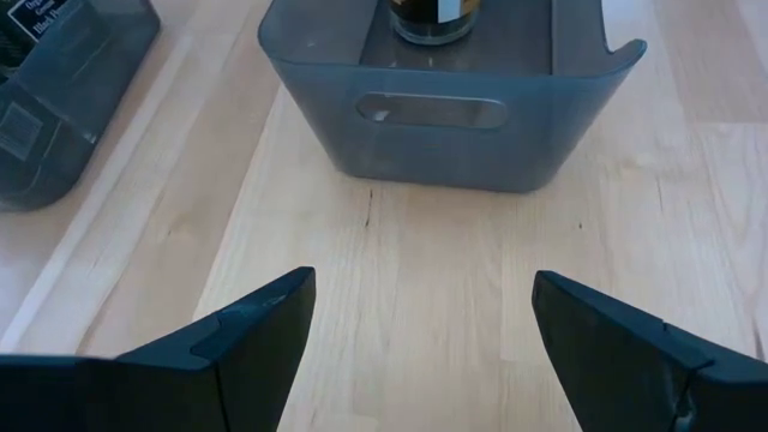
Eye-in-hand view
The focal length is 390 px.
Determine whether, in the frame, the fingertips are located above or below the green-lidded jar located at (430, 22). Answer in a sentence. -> The fingertips appear below the green-lidded jar located at (430, 22) in the frame.
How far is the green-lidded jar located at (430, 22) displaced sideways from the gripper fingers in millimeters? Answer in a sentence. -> In the left-right direction, the green-lidded jar located at (430, 22) is displaced from the claw by 15 millimetres right.
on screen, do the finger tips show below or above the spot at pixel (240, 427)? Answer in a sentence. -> The finger tips appear above the spot at pixel (240, 427) in the photo.
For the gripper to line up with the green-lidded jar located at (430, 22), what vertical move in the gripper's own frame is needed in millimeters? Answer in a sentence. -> From the hand camera's perspective, the green-lidded jar located at (430, 22) is offset from the gripper centerline by 87 millimetres up.
